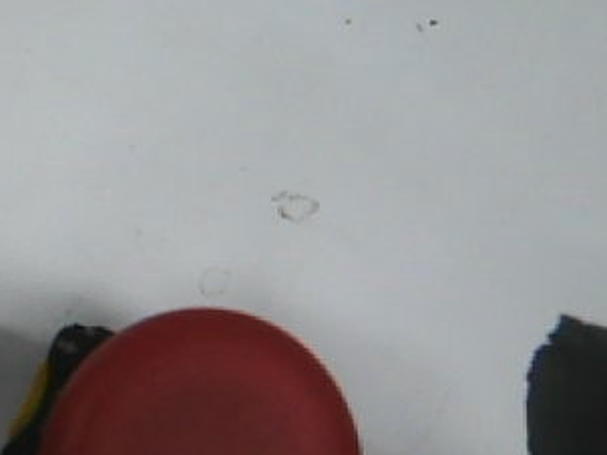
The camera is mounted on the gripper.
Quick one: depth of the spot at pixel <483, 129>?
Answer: 220 millimeters
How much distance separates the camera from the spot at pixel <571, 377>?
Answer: 112 millimeters
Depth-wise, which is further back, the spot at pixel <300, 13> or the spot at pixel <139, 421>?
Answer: The spot at pixel <300, 13>
